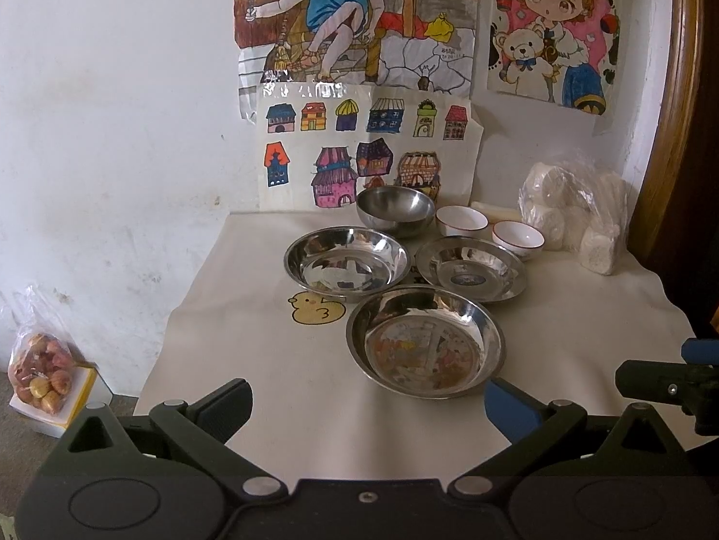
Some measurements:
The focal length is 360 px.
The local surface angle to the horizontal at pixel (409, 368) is 4°.
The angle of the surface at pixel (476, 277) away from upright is 90°.
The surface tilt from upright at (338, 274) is 89°.
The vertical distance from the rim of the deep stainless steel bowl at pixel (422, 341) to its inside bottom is 20 millimetres.
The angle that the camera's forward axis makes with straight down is 54°.
